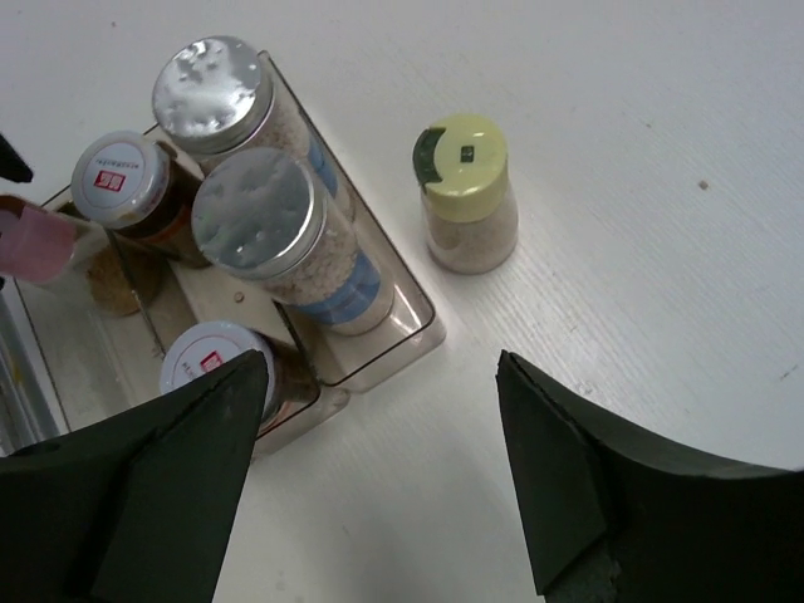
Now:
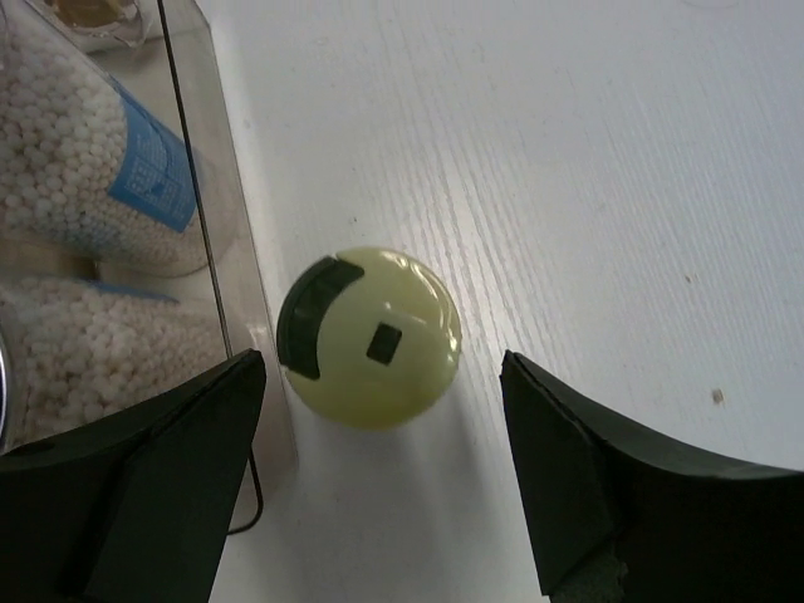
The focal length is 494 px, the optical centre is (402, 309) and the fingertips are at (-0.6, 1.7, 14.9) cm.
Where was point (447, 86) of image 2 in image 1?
[450, 83]
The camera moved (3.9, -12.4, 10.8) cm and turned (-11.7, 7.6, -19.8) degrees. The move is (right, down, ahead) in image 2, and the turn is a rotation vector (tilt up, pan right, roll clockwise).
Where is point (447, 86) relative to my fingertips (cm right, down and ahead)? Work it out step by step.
Same point in image 1: (450, 83)
Lens distortion: small
Corrected for the turn = (450, 83) rotated by (11.7, -7.6, 19.8) degrees = (487, -24)
Parallax in y = -24 - 86 = -110 px
Pixels from centre = -24 - 309 = -333 px
Depth = (focal length * move down - pixels from centre * move ahead) / parallax = (494 * (-12.4) - (-333) * 10.8) / (-110) = (-6125.6 - (-3596.4)) / (-110) = -2529.2 / (-110) = 23.0 cm
Right of the camera = (x - centre x) * depth / focal length = (447 - 402) * 23.0 / 494 = 2.1 cm
Down from the camera = (y - centre y) * depth / focal length = (86 - 309) * 23.0 / 494 = -10.4 cm
Offset = (right, down, depth) - fingertips = (2.1, -10.4, 23.0) - (-0.6, 1.7, 14.9) = (2.7, -12.1, 8.1) cm
Would the fingertips close on that exact spot? no
